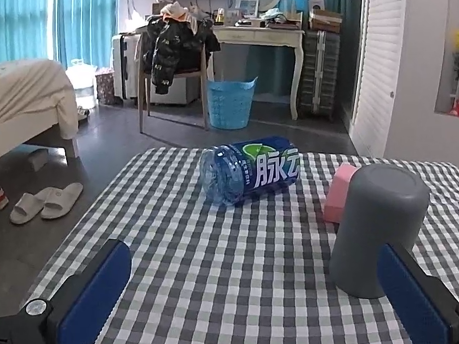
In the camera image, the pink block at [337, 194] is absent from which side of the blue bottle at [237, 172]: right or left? left
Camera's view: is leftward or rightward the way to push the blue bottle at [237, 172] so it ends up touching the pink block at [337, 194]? rightward
